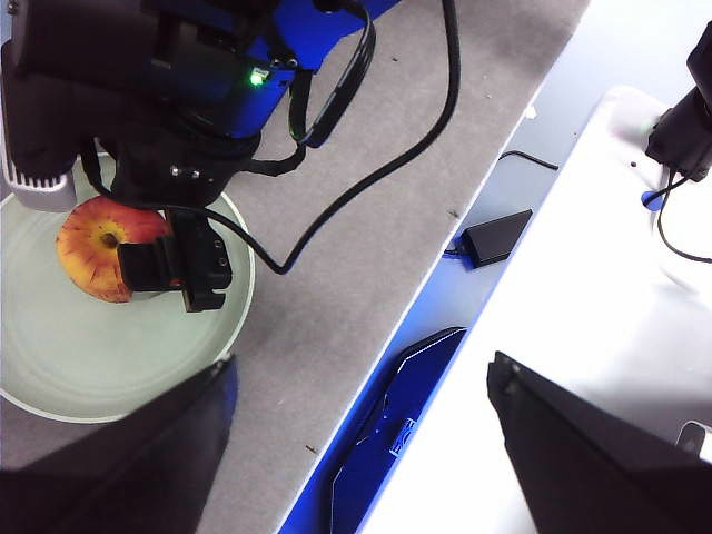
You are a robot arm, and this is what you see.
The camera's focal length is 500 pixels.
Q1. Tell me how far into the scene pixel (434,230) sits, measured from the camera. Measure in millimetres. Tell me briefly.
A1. Roughly 420 millimetres from the viewpoint.

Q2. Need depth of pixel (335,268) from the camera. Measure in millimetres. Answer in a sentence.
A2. It's roughly 403 millimetres from the lens.

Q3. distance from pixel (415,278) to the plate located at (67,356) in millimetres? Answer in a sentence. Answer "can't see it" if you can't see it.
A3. It's about 261 millimetres.

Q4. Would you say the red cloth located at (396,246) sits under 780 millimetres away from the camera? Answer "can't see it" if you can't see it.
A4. can't see it

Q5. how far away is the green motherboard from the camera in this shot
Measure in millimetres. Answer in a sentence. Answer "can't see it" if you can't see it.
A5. can't see it

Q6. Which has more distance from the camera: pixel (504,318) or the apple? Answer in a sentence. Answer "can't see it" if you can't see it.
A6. That would be pixel (504,318).

